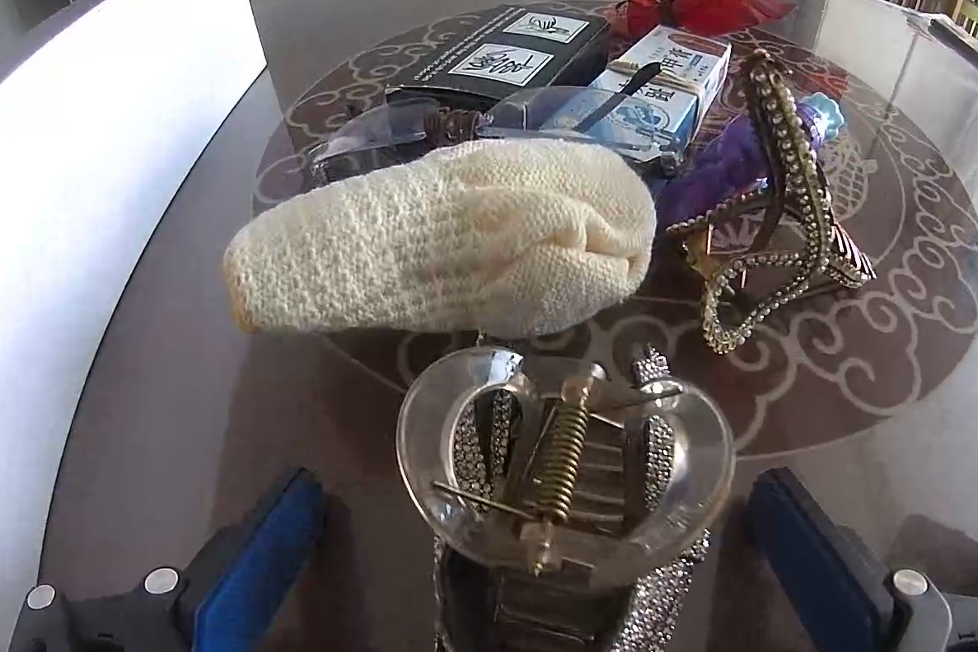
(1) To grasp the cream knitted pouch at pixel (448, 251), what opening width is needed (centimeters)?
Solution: 4.1 centimeters
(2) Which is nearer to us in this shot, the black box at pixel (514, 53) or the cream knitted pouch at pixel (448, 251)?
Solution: the cream knitted pouch
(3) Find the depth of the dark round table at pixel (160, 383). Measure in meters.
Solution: 0.125 meters
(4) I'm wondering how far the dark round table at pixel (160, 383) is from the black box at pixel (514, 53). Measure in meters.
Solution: 0.169 meters
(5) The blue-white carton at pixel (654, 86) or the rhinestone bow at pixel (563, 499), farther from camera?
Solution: the blue-white carton
